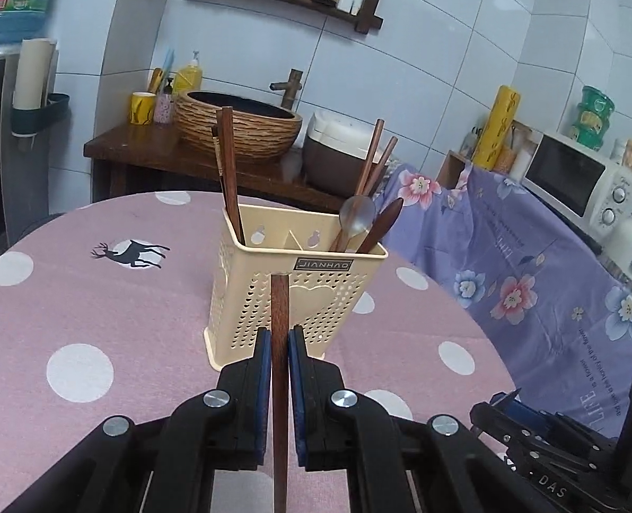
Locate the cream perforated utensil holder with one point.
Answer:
(296, 301)

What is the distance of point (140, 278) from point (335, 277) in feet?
0.829

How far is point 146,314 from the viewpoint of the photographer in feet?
1.067

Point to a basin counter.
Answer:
[237, 126]

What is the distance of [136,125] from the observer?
2.903 feet

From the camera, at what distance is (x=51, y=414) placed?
0.604 feet

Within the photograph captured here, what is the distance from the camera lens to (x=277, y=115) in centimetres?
100.8

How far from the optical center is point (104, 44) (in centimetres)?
57.6

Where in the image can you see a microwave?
(582, 179)

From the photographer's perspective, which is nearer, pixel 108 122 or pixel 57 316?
pixel 57 316

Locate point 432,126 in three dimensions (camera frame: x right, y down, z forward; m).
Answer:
(0.507, -0.547, 1.248)

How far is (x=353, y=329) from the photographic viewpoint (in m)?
0.432

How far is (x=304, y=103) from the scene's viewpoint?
113.4 centimetres

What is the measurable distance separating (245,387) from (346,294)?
22.4 cm

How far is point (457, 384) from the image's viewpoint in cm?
40.1

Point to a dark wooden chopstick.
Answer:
[278, 428]

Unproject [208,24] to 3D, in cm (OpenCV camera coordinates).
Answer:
(-36.1, -84.0, 90.3)

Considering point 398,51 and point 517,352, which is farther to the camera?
point 398,51

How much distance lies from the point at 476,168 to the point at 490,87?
0.444m

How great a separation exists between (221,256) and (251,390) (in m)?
0.208

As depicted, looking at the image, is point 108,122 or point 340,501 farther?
point 108,122
